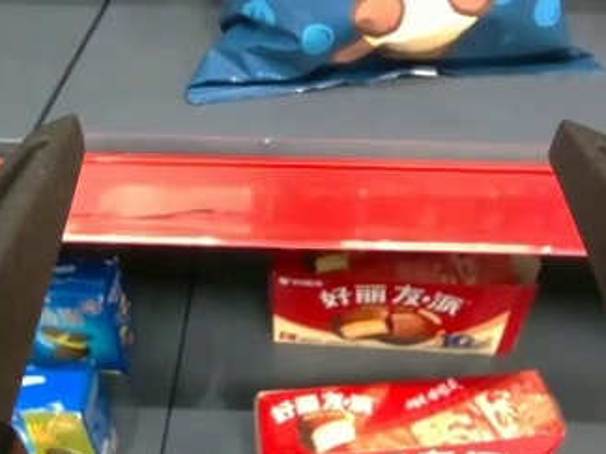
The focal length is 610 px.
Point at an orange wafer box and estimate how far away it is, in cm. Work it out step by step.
Pixel: (470, 428)
Edges: (257, 426), (563, 426)
Apparent span = 563 − 257 = 306 px
Real span ≈ 24.3 cm
Depth = focal length × real span ÷ apparent span = 610 × 24.3 ÷ 306 = 48.4 cm
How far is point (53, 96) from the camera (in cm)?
29.6
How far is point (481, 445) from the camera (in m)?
0.470
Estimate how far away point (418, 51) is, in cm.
27.7
